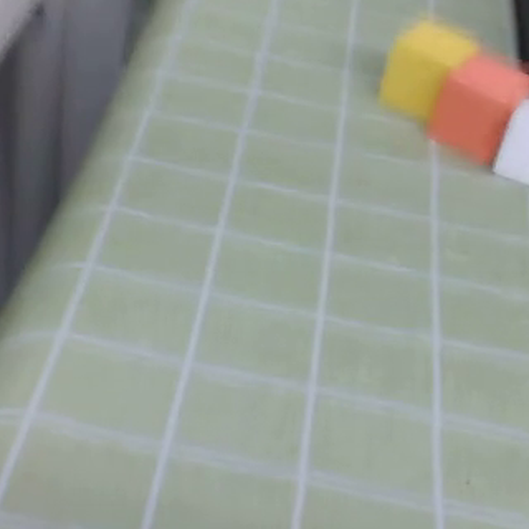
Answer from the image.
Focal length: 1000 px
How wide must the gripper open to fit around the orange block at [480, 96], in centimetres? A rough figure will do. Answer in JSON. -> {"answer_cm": 4}
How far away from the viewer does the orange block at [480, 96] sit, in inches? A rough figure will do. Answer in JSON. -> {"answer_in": 19}
